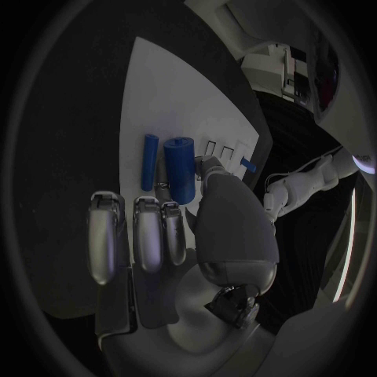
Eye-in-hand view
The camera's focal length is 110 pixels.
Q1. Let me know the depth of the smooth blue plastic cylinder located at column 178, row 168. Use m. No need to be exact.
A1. 0.11 meters

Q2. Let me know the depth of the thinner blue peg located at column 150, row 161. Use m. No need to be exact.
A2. 0.11 meters

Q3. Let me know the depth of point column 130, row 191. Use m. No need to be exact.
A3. 0.12 meters

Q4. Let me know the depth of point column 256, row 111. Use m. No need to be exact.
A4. 0.23 meters

